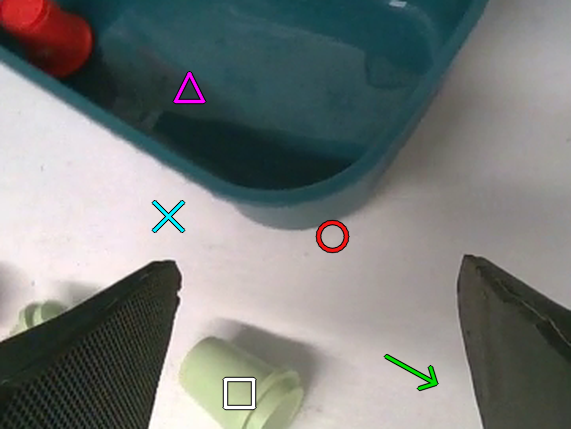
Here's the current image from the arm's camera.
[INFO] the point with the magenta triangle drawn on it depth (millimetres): 320
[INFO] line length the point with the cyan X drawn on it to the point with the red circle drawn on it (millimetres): 79
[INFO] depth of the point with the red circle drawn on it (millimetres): 282
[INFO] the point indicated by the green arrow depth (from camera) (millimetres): 252
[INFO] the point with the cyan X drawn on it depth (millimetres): 297
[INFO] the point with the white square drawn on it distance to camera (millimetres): 231
